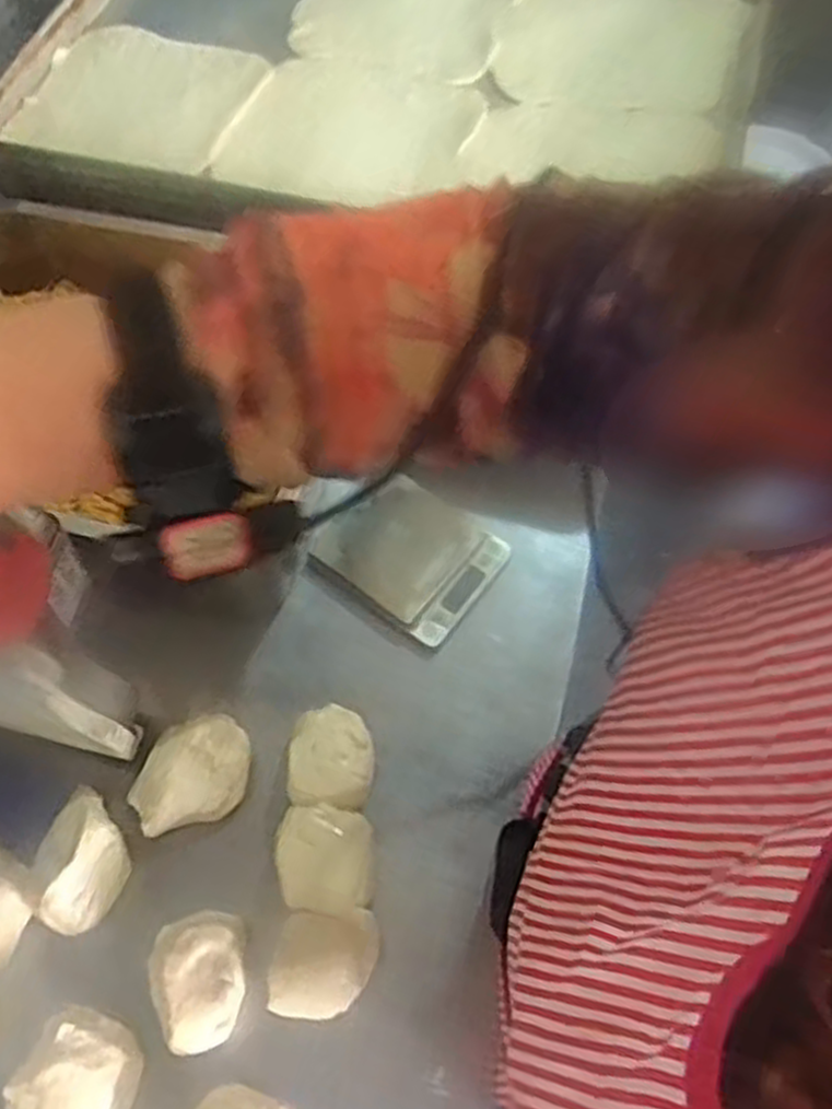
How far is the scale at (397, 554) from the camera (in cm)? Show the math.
Endpoints: (318, 528), (457, 628)
Real size ≈ 13.3 cm
Size in the image = √((457 - 318)² + (628 - 528)²) = 171 px
Focal length ≈ 850 px
Distance from the camera = focal length × real size / size in the image = 850 × 13.3 / 171 = 66.1 cm
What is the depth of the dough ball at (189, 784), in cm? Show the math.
Endpoints: (192, 719), (192, 826)
Real size ≈ 7.1 cm
Size in the image = 826 - 719 = 107 px
Distance from the camera = focal length × real size / size in the image = 850 × 7.1 / 107 = 56.4 cm
